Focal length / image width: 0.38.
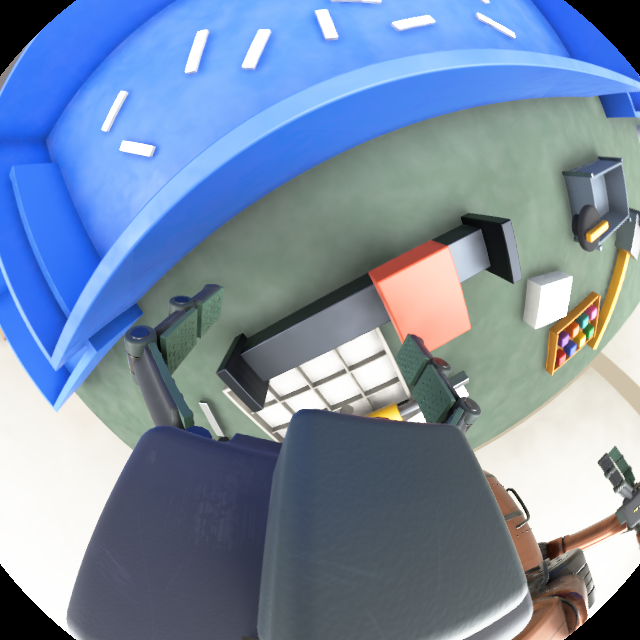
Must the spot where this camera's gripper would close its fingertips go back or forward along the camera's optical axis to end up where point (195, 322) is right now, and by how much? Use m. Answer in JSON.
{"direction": "back", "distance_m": 0.049}

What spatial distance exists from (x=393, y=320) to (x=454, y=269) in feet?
0.23

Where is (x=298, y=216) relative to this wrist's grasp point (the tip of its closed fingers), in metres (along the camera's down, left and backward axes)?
(-0.117, 0.020, -0.076)

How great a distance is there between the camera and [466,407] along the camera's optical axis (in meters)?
0.10

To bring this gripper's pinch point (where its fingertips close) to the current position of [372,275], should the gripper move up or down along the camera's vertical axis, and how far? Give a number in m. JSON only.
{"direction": "up", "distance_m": 0.042}

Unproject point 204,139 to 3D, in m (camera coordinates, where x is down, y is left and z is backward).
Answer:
(-0.195, 0.125, -0.190)

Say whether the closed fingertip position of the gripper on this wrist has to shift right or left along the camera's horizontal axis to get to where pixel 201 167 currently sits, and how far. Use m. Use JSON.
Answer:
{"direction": "left", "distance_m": 0.053}

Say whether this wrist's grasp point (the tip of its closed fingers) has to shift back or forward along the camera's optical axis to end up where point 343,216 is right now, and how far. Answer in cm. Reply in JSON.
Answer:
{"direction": "forward", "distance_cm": 7.7}

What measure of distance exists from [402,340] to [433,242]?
0.311ft

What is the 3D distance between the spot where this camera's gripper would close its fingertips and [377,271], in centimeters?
7.8

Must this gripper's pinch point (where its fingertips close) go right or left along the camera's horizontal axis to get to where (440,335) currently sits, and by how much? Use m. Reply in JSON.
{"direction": "right", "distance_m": 0.117}

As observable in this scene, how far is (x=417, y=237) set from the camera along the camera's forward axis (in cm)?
25.8

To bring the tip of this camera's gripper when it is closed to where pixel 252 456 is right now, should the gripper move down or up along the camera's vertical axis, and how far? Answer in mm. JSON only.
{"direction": "down", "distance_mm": 24}

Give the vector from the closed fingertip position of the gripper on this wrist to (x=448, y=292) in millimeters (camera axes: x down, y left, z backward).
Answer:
(-28, -116, -18)

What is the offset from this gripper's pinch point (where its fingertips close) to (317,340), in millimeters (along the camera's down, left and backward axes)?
(19, -1, -98)

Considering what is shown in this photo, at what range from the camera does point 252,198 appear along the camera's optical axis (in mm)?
210

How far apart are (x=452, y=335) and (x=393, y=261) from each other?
0.301 ft

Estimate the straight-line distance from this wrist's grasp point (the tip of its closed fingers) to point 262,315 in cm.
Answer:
14.5

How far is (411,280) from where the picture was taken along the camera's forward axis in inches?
7.32

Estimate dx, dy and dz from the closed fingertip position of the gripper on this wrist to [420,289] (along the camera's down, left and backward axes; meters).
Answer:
(-0.029, -0.087, -0.017)
